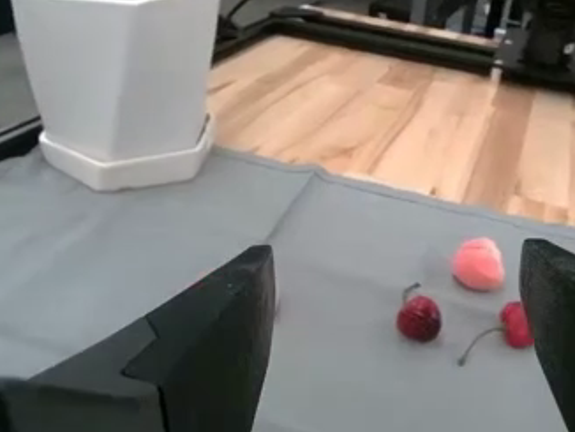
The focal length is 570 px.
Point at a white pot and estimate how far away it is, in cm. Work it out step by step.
Position in the image: (115, 50)
Edges: (28, 77), (206, 74)
Size in the image = sqrt((206 - 28)^2 + (77 - 74)^2) = 178 px
Physical size ≈ 11.8 cm
Distance = focal length * physical size / size in the image = 570 * 11.8 / 178 = 37.8 cm
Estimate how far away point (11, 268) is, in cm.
32.5
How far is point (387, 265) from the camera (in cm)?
36.5
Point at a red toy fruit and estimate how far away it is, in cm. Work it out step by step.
Position in the image: (417, 320)
Edges: (403, 301), (435, 336)
Size in the image = sqrt((435 - 403)^2 + (336 - 301)^2) = 47 px
Physical size ≈ 2.5 cm
Distance = focal length * physical size / size in the image = 570 * 2.5 / 47 = 30.3 cm
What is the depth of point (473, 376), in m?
0.291
